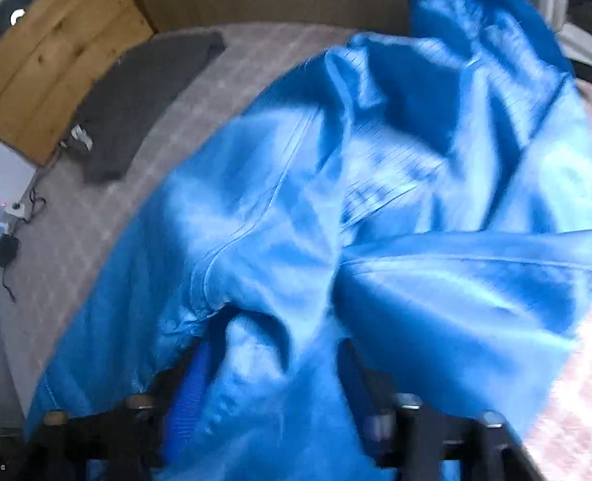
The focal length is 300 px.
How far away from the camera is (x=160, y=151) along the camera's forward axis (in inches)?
11.14

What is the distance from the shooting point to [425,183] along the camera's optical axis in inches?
6.38

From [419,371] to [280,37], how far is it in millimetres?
355

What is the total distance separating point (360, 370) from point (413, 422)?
28mm

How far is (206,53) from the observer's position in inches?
12.63

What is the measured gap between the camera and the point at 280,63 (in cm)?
27.2

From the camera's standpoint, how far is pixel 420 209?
15.7cm

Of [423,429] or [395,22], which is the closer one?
[423,429]

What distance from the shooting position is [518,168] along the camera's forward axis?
0.145 meters

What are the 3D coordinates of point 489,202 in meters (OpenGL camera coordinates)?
(0.114, 0.024, -0.148)

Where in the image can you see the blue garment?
(417, 232)

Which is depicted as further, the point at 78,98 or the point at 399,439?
the point at 78,98

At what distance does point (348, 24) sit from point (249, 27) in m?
0.152

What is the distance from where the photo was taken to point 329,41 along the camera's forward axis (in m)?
0.261

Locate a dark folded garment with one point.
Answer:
[139,102]

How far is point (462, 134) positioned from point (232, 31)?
13.88 inches

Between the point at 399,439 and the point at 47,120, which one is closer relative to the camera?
the point at 399,439

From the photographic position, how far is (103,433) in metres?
0.056

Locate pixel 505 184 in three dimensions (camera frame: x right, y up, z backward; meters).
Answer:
(0.128, 0.037, -0.149)
